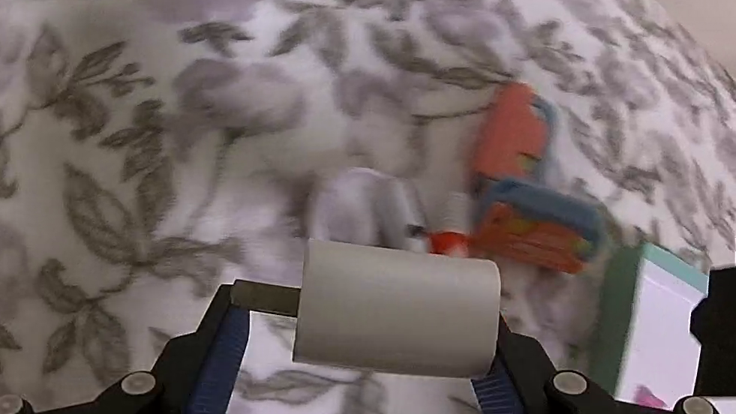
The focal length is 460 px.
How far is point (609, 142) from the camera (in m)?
0.284
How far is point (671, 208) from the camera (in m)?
0.282
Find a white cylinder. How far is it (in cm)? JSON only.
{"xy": [381, 310], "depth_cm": 9.0}
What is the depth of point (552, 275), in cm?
23.7
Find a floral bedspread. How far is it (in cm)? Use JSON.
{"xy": [60, 73], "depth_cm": 20.7}
